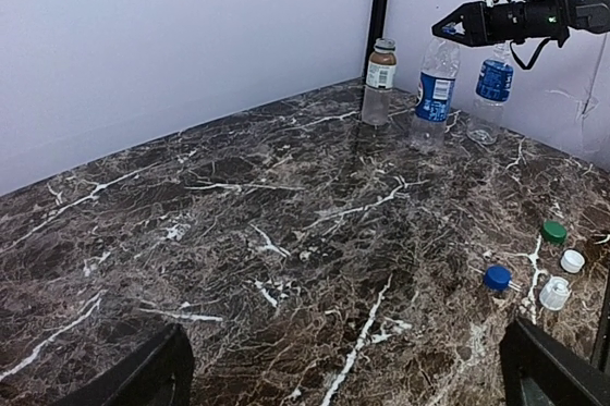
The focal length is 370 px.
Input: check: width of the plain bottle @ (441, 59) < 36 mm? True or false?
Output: False
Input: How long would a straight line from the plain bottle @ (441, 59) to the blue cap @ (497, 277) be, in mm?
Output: Estimated: 351 mm.
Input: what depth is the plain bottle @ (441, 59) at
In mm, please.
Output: It's about 578 mm away.
